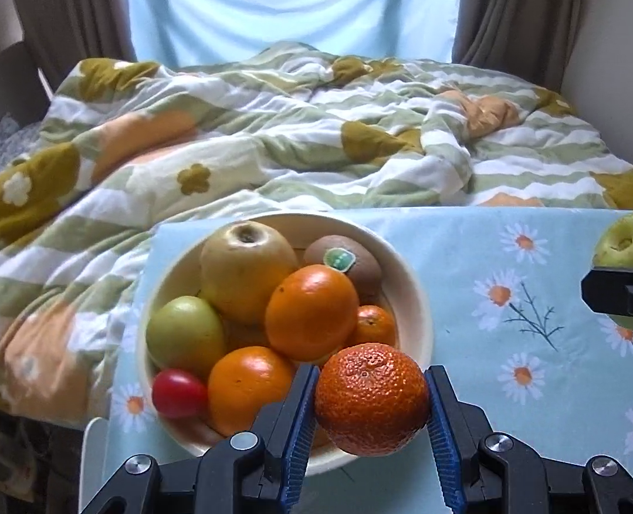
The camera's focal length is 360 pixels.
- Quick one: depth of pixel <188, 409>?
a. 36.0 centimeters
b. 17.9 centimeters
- b
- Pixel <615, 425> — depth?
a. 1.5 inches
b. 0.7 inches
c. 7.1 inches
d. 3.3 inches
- c
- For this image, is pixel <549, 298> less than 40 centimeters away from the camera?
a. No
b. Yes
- b
